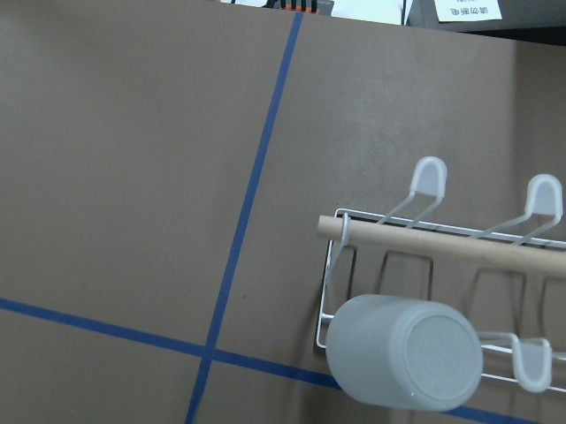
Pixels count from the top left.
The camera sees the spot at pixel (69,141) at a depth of 46cm.
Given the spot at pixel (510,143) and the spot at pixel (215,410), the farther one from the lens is the spot at pixel (510,143).
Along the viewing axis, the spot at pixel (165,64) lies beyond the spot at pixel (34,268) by 7cm.
